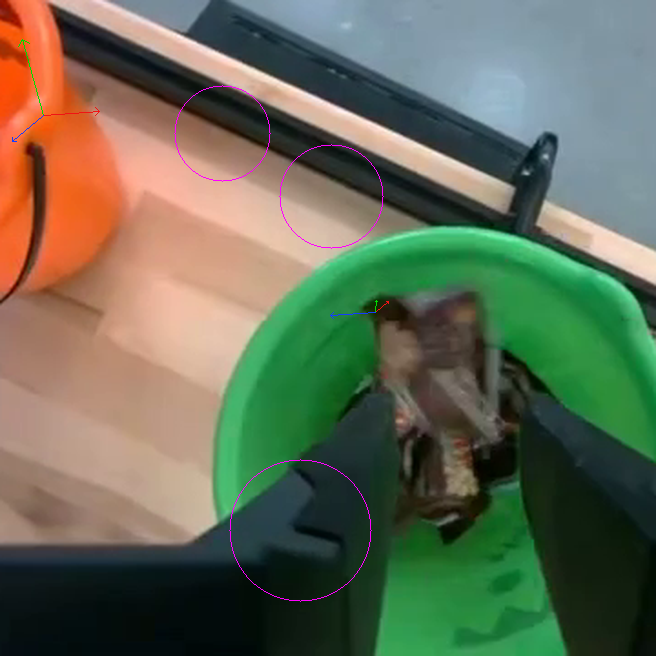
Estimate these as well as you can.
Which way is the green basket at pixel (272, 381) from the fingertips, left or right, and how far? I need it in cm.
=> Something like 6.3 cm left.
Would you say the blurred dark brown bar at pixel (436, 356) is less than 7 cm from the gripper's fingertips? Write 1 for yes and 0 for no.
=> 0
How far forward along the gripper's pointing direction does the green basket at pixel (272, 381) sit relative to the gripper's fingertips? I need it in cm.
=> That'd be 10.2 cm.
